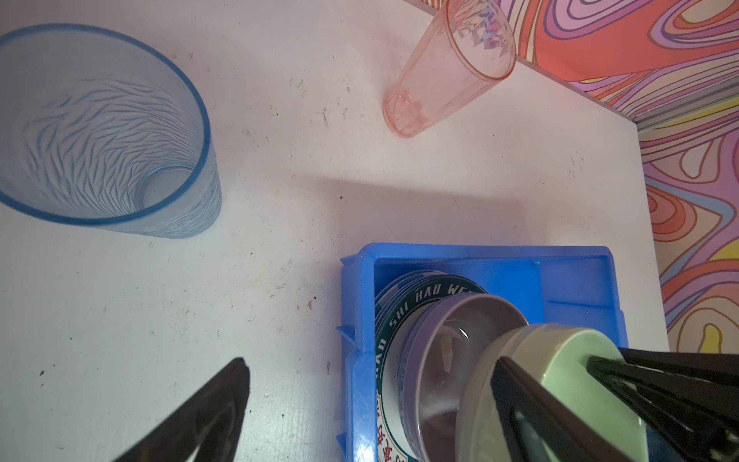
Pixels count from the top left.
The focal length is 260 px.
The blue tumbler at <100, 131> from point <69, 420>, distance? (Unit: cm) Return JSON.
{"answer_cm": 19.7}
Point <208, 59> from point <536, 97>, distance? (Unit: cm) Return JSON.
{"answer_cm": 53.7}
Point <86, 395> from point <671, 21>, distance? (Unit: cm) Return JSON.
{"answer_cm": 90.4}
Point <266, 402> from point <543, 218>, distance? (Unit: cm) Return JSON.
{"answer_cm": 47.7}
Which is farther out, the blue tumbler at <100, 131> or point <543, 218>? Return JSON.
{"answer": "point <543, 218>"}
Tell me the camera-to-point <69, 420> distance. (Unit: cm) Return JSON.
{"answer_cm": 18.9}
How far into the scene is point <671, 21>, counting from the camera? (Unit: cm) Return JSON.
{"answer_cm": 45.0}
